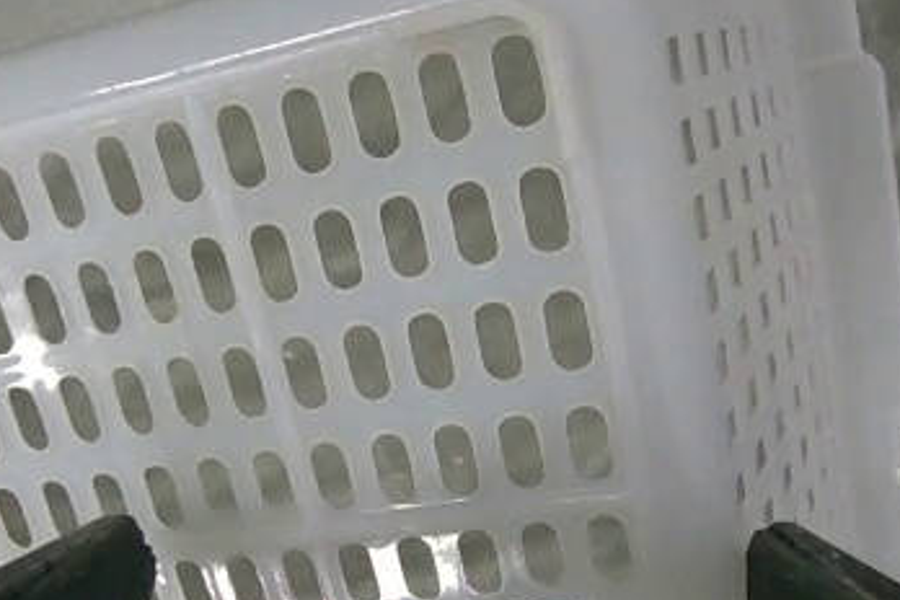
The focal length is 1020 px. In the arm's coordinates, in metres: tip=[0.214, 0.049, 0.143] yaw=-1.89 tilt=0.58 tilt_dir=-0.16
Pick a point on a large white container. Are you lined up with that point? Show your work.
Large white container: at (391, 213)
Spot straight below the gripper: (461, 534)
Offset right in the image ~ -0.009 m
Offset up in the image ~ 0.047 m
Image right, in the arm's axes = (cos(yaw), sin(yaw)) = (cos(-1.89), sin(-1.89)) = (-0.314, -0.949)
Image up, in the arm's axes = (-sin(yaw), cos(yaw)) = (0.949, -0.314)
Move = offset right * image right + offset up * image up = -0.009 * (-0.314, -0.949) + 0.047 * (0.949, -0.314) = (0.047, -0.006) m
Target = tip + move = (0.214, 0.049) + (0.047, -0.006) = (0.261, 0.043) m
Distance to move = sqrt(0.047**2 + (-0.006)**2) = 0.047 m
Lined up (within 0.02 m)? 0.047 >= 0.02, so no
